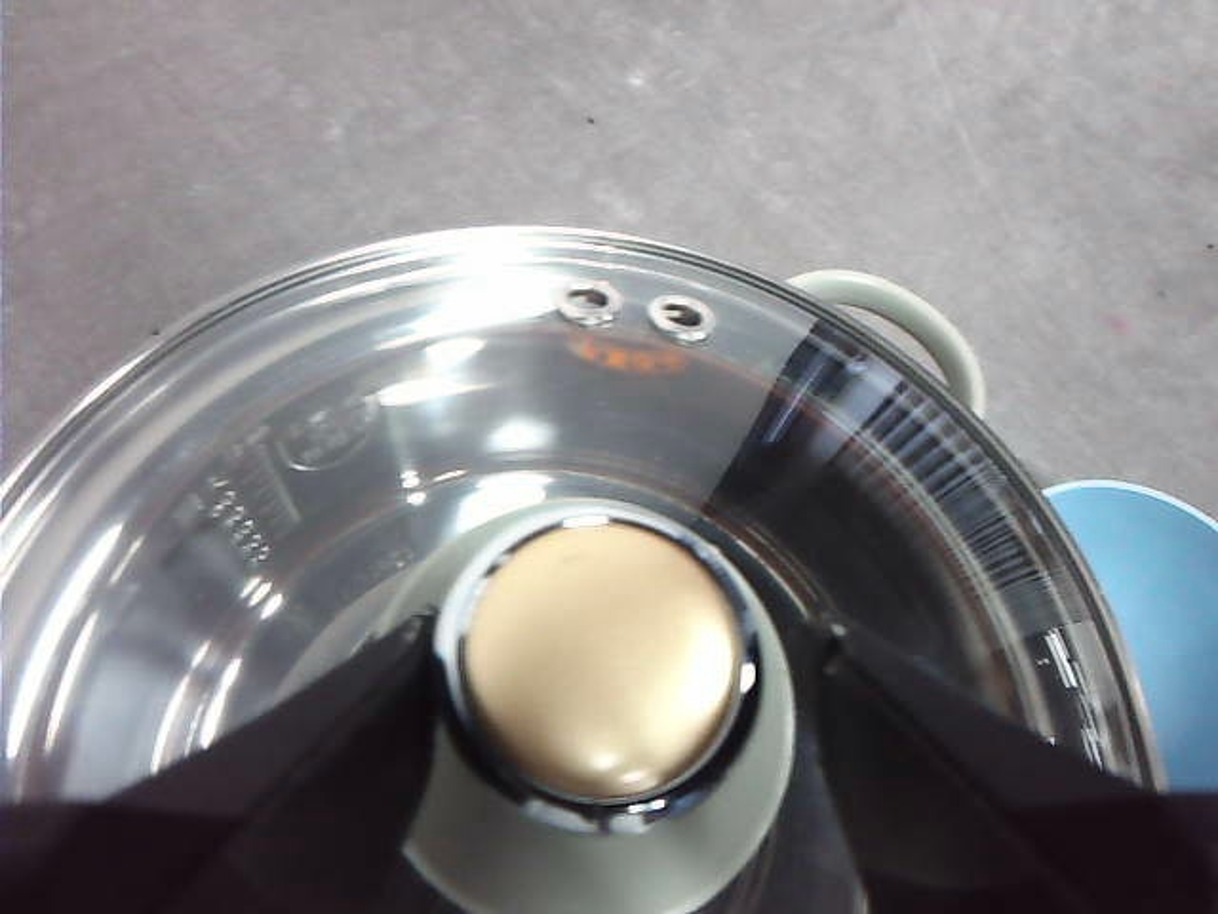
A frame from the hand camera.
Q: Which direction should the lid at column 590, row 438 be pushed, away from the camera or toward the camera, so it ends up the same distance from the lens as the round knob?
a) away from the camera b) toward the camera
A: b)
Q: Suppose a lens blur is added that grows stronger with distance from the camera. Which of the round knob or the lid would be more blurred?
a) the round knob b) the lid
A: b)
